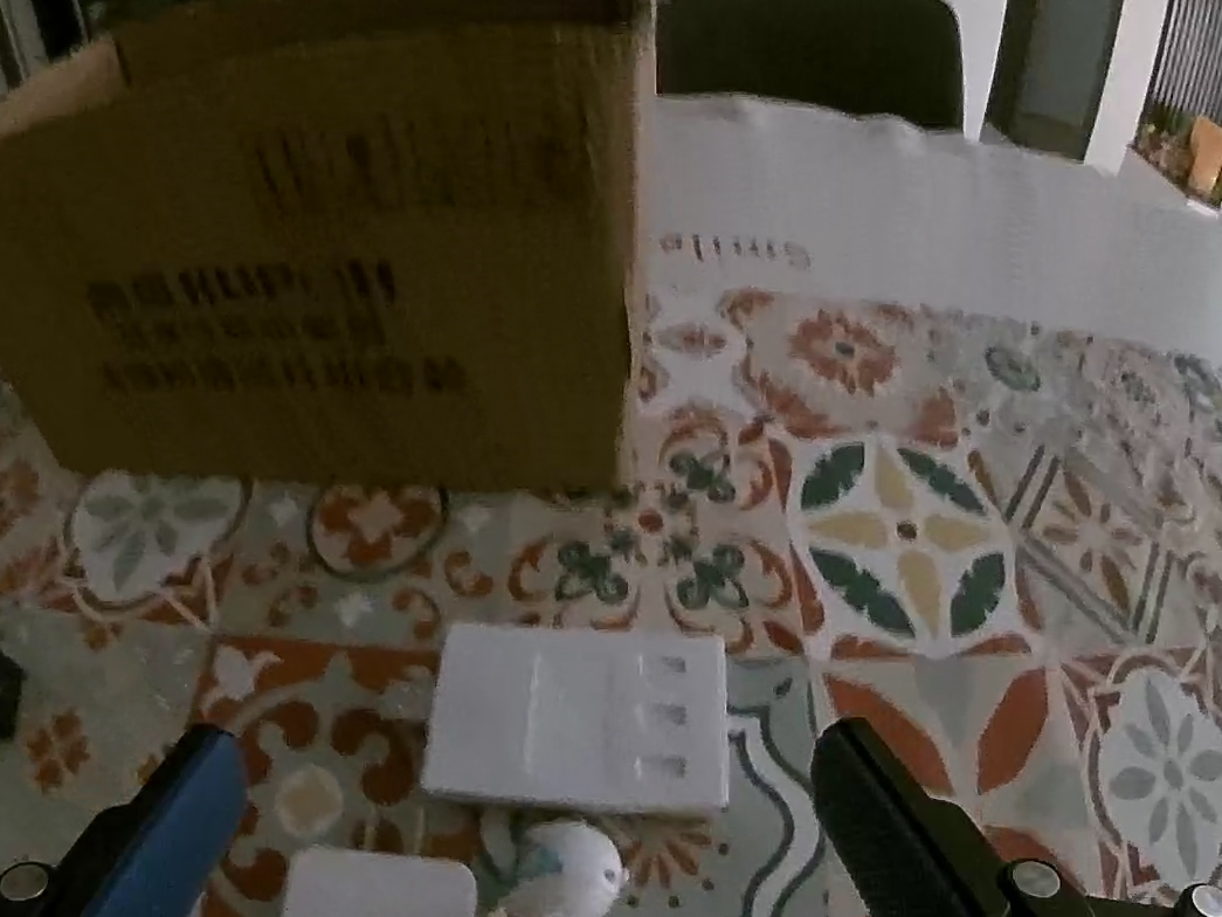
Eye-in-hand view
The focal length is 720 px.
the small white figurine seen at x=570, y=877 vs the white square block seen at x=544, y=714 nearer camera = The small white figurine.
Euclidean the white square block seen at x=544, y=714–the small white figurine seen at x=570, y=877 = 4.5 centimetres.
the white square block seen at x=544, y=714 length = 7.4 centimetres.
